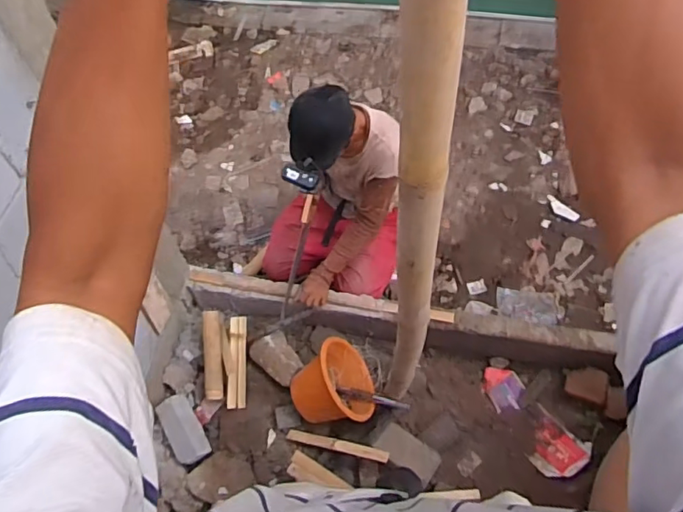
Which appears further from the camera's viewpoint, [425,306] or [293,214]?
[293,214]

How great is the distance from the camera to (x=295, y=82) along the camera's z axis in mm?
2778

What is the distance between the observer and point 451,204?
2369mm

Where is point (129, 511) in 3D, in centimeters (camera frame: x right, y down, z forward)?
(-11.3, 13.6, 29.4)

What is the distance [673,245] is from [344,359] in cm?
149.7

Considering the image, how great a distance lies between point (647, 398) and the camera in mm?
269

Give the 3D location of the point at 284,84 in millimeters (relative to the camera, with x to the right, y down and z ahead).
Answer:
(-285, -857, 2773)

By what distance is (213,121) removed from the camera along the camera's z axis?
269.4cm

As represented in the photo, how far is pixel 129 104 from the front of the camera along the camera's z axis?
0.996 feet

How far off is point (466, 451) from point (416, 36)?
140.9 centimetres

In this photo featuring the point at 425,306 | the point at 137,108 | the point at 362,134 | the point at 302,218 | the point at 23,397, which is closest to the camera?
the point at 23,397

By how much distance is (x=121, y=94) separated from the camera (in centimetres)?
29.9

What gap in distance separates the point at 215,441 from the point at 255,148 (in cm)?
138.7

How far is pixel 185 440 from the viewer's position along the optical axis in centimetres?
165.1

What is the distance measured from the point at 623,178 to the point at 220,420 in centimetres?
159.9

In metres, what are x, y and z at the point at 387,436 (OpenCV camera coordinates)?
(0.132, 0.520, 1.606)

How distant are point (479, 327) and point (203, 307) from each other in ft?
2.970

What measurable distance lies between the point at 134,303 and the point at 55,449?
0.410ft

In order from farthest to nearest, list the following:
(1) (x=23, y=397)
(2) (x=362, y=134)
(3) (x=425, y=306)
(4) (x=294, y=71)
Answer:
(4) (x=294, y=71) > (2) (x=362, y=134) > (3) (x=425, y=306) > (1) (x=23, y=397)

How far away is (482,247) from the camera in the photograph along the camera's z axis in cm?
227.4

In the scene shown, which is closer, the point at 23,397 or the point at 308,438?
the point at 23,397

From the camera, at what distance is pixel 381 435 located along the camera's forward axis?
1.608 meters

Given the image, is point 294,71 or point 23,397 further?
point 294,71
